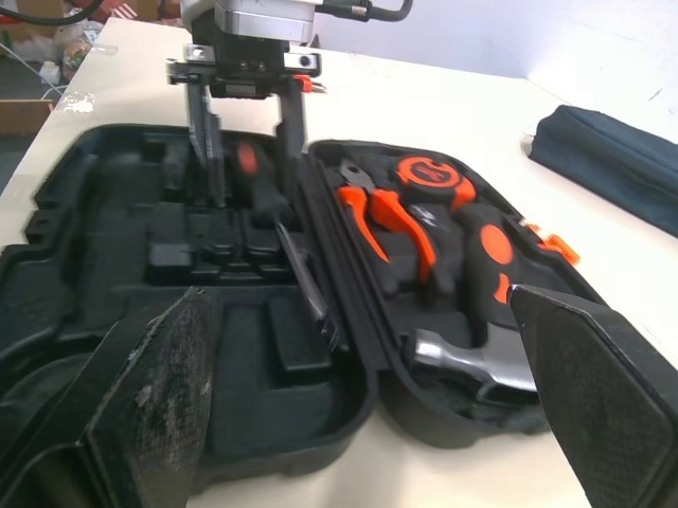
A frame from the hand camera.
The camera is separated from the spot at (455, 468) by 168 millimetres.
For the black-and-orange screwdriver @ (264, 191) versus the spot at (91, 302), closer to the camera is the spot at (91, 302).
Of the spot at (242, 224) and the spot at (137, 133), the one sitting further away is the spot at (137, 133).
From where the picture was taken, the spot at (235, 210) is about 257 millimetres away.
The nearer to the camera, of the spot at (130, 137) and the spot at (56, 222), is the spot at (56, 222).
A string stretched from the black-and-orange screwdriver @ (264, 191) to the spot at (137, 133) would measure 109 millimetres.
